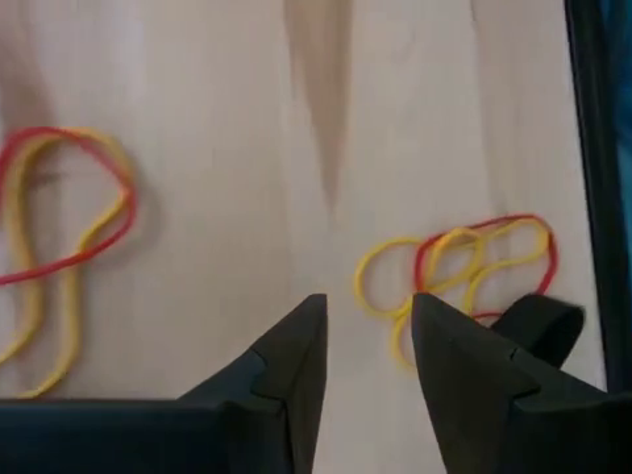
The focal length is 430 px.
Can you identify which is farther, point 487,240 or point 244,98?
point 487,240

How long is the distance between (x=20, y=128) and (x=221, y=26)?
7.4 centimetres

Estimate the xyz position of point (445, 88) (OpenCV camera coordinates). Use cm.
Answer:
(5.4, -6.2, 17.6)

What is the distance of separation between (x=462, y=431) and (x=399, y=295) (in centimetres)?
9.3

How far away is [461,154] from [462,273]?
5.0cm

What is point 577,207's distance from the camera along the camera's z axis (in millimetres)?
190

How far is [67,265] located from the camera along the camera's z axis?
0.138m

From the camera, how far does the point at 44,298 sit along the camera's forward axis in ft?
0.448

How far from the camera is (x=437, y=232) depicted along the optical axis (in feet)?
0.564

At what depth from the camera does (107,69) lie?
0.145 meters

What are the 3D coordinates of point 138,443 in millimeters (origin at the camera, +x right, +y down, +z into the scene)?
(-15, 17, 36)

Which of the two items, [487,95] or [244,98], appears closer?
[244,98]

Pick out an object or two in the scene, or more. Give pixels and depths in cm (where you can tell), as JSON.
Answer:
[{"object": "black frame rail", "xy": [597, 198], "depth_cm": 19.3}, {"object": "black band", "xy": [548, 324]}]

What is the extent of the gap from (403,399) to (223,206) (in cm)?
10.1

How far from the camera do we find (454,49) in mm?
178

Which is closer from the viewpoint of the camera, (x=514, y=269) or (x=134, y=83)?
(x=134, y=83)

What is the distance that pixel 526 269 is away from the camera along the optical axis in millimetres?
182

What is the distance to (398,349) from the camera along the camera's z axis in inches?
6.52
